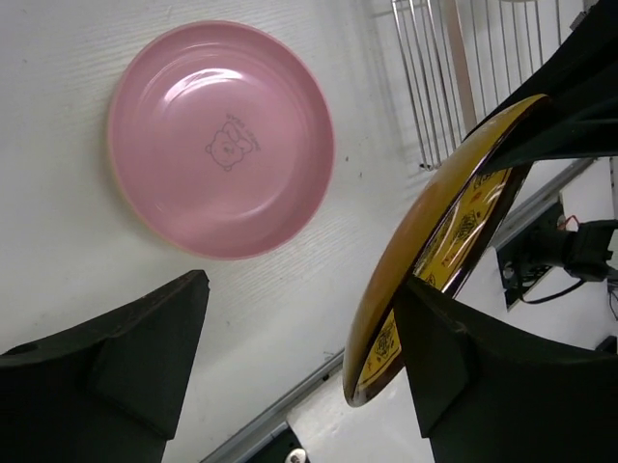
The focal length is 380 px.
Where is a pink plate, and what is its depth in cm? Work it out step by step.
Location: (220, 138)
Edges: (221, 22), (221, 258)
Apparent size = 258 − 22 = 236 px
Physical size ≈ 19.7 cm
Depth = focal length × physical size / apparent size = 380 × 19.7 / 236 = 31.7 cm
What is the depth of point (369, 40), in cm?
42.1
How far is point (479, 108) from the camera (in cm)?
53.4
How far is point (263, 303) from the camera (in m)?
0.40
